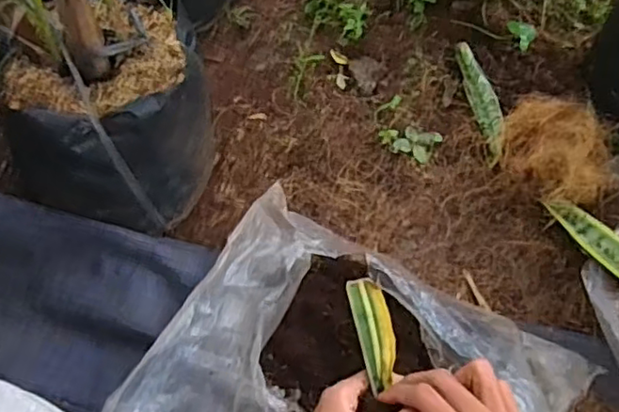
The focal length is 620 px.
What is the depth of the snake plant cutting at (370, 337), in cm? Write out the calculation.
Opposite edges: (361, 278), (389, 387)
Real size ≈ 9.2 cm
Size in pixels = √((389 - 361)² + (387 - 278)²) = 113 px
Distance = focal length × real size / size in pixels = 620 × 9.2 / 113 = 50.5 cm
